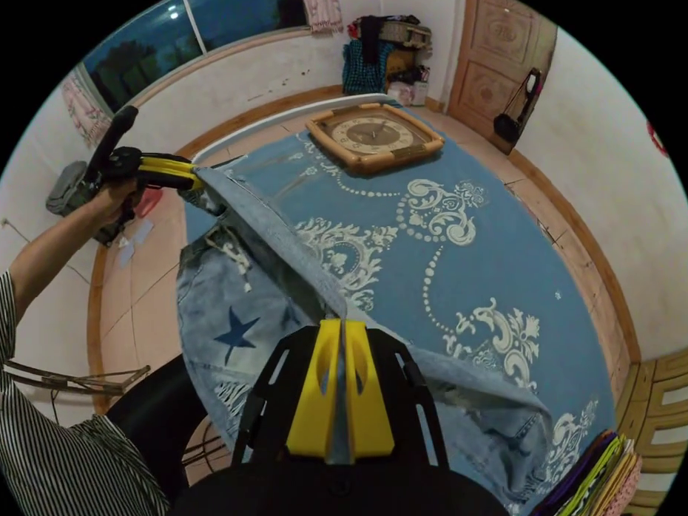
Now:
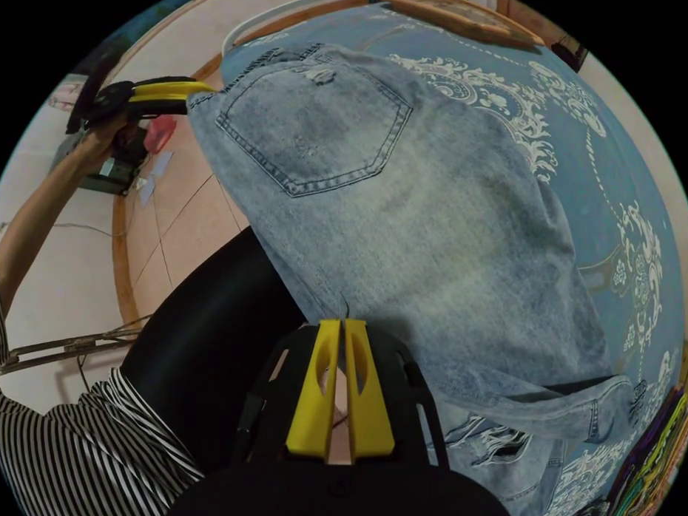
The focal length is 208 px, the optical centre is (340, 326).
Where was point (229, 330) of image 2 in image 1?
[172, 409]
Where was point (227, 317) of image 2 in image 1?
[171, 402]
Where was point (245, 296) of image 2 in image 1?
[181, 393]
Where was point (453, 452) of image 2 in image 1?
hidden
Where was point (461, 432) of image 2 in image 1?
hidden
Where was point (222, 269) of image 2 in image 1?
[170, 376]
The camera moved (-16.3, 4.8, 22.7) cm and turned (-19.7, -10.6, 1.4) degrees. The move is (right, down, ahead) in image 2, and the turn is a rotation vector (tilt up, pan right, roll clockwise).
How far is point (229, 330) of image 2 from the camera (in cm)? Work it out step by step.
In image 1: (172, 409)
Lens distortion: too large to triangulate
Estimated depth ≈ 22.6 cm
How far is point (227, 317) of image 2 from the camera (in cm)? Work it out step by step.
In image 1: (171, 402)
Lens distortion: too large to triangulate
Estimated depth ≈ 22.3 cm
